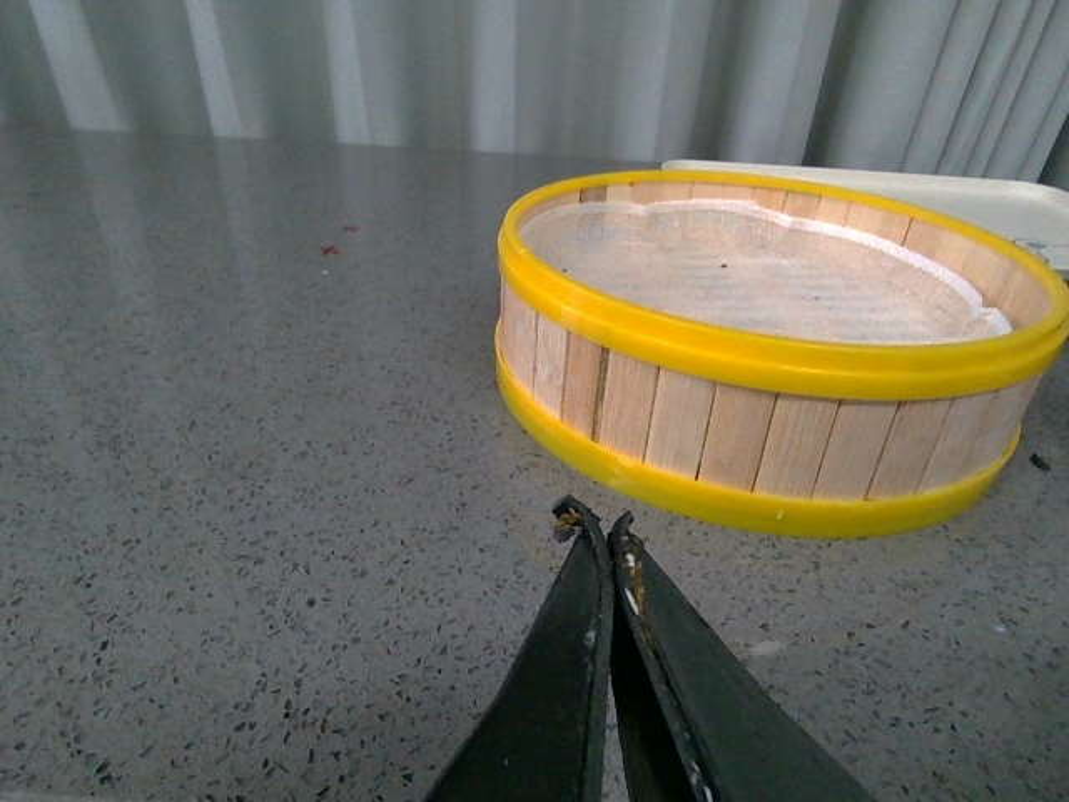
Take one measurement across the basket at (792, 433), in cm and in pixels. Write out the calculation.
True span ≈ 18.2 cm
Edges: (501, 313), (1031, 394)
Span in the image = √((1031 − 501)² + (394 − 313)²) = 536 px
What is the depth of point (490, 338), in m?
0.330
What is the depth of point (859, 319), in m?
0.297
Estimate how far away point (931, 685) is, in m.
0.169
